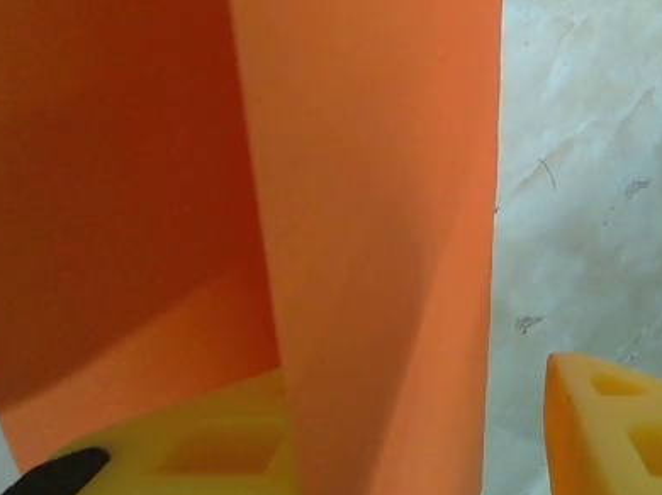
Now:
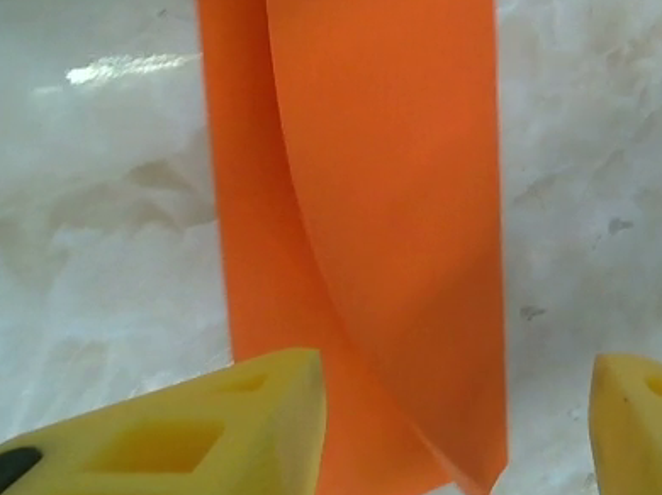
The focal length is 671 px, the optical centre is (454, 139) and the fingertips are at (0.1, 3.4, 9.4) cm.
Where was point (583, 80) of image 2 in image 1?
out of view
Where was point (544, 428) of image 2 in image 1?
[526, 455]
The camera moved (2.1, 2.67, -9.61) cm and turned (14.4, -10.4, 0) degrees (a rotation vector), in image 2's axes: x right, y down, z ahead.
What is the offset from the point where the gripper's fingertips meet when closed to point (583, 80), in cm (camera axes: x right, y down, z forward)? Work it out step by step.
Match in image 1: out of view, so can't triangulate
Depth: about 25.1 cm
Right of the camera = (x - centre x) * depth / focal length = (583 - 454) * 25.1 / 671 = 4.8 cm
Down from the camera = (y - centre y) * depth / focal length = (80 - 139) * 25.1 / 671 = -2.2 cm
Offset = (right, down, depth) - fingertips = (4.8, -2.2, 25.1) - (0.1, 3.4, 9.4) = (4.7, -5.6, 15.7) cm
Between the fingers? no
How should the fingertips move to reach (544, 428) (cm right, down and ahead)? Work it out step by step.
Match in image 1: (526, 455)
Lens distortion: small
Corrected for the turn = (526, 455) rotated by (-14.4, 10.4, 0) degrees = (679, 715)
Parallax in y = 715 - 428 = 287 px
Pixels from centre = 715 - 139 = 576 px
Depth = (focal length * move down - pixels from centre * move ahead) / parallax = (671 * 2.67 - 576 * (-9.61)) / 287 = (1791.57 - (-5535.36)) / 287 = 7326.93 / 287 = 25.5 cm
Right of the camera = (x - centre x) * depth / focal length = (544 - 454) * 25.5 / 671 = 3.4 cm
Down from the camera = (y - centre y) * depth / focal length = (428 - 139) * 25.5 / 671 = 11.0 cm
Offset = (right, down, depth) - fingertips = (3.4, 11.0, 25.5) - (0.1, 3.4, 9.4) = (3.3, 7.6, 16.1) cm
Between the fingers? no
